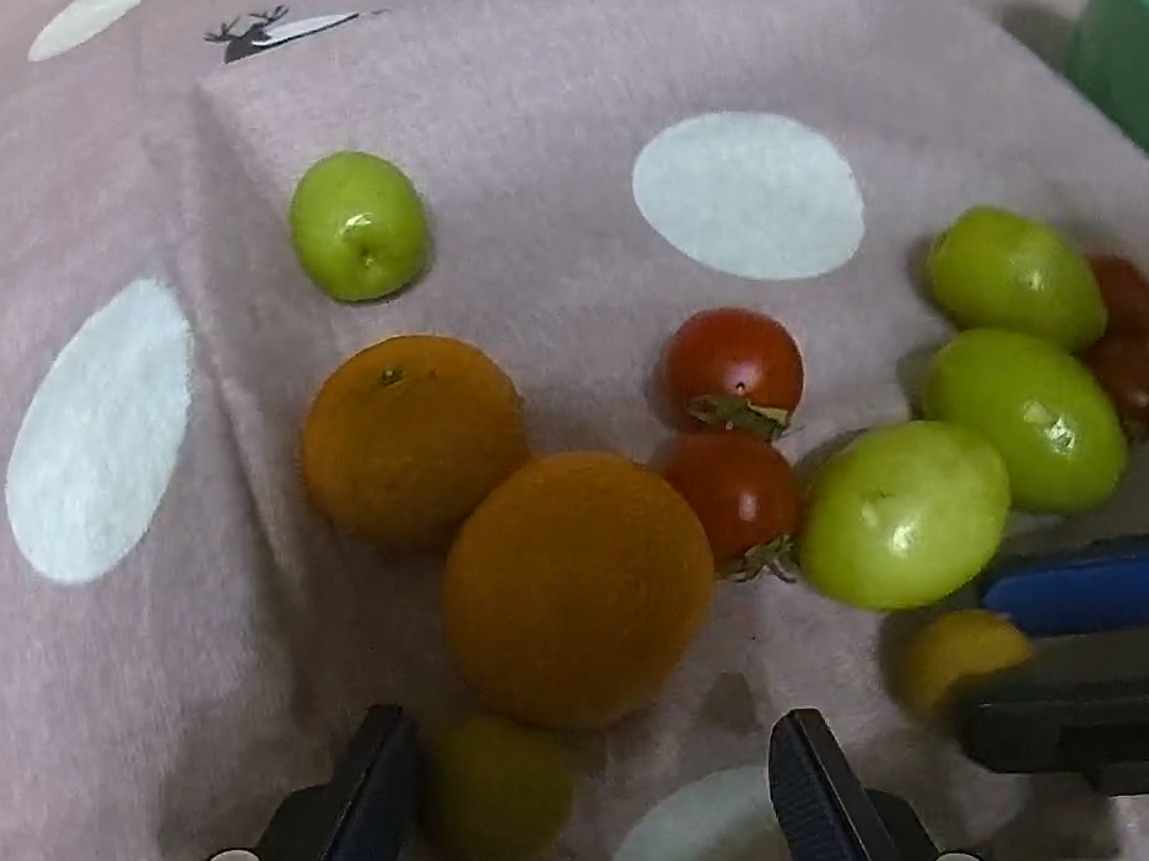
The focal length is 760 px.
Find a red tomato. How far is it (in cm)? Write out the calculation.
Pixel: (734, 373)
Edges: (665, 357), (803, 383)
Apparent size = √((803 − 665)² + (383 − 357)²) = 140 px
Real size ≈ 2.9 cm
Depth = focal length × real size / apparent size = 760 × 2.9 / 140 = 15.7 cm
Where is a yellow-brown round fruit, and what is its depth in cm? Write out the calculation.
Pixel: (577, 578)
Edges: (506, 714), (639, 465)
Apparent size = √((639 − 506)² + (714 − 465)²) = 282 px
Real size ≈ 4.5 cm
Depth = focal length × real size / apparent size = 760 × 4.5 / 282 = 12.1 cm
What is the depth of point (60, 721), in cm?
12.4
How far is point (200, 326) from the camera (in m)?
0.139
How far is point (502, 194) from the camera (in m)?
0.199
